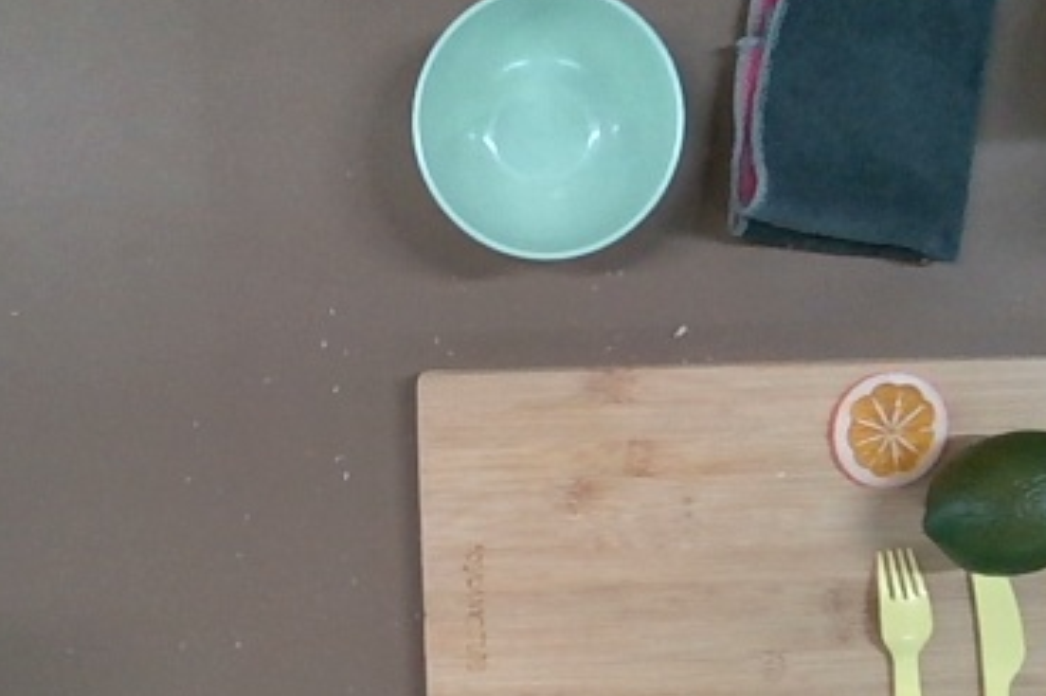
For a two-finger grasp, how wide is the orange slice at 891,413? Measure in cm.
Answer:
5.7 cm
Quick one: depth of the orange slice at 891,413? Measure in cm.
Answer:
53.9 cm
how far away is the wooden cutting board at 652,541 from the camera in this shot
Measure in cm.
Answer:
55.7 cm
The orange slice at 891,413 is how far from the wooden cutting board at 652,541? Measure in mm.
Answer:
133 mm
